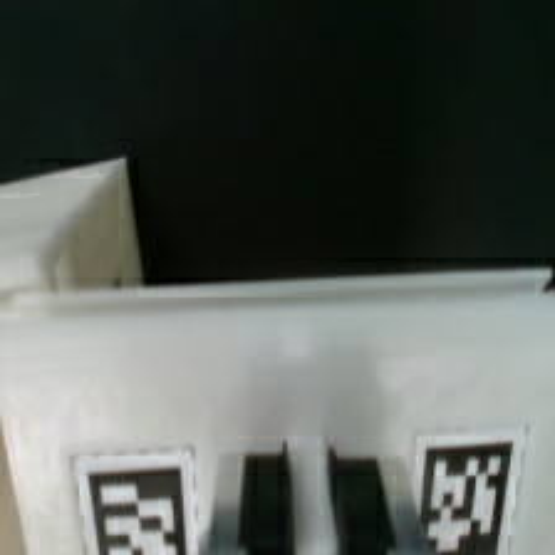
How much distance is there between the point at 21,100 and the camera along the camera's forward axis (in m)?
0.13

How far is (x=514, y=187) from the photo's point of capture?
0.15 m

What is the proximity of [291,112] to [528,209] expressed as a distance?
0.09 meters

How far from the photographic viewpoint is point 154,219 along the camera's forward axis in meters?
0.14

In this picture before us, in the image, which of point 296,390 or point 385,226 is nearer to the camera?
point 296,390

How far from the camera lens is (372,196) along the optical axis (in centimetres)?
14.5

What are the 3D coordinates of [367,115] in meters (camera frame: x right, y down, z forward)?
(0.031, -0.032, 0.139)

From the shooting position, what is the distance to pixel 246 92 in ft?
0.45

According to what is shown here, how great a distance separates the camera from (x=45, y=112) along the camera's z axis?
0.440 ft

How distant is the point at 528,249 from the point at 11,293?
175 millimetres

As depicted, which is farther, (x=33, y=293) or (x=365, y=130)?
(x=365, y=130)

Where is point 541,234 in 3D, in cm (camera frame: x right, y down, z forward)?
(10.1, -0.8, 15.2)

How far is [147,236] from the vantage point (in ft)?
0.47

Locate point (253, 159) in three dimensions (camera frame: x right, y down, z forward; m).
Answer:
(-0.010, -0.023, 0.140)

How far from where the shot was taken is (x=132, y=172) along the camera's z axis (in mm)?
139

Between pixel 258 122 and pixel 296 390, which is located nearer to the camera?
pixel 296 390

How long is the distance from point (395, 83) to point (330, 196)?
31mm

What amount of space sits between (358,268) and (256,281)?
3.9cm

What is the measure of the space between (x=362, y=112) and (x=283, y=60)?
3.0 centimetres

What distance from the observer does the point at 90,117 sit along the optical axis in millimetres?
135

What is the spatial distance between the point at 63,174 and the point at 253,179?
0.215 ft
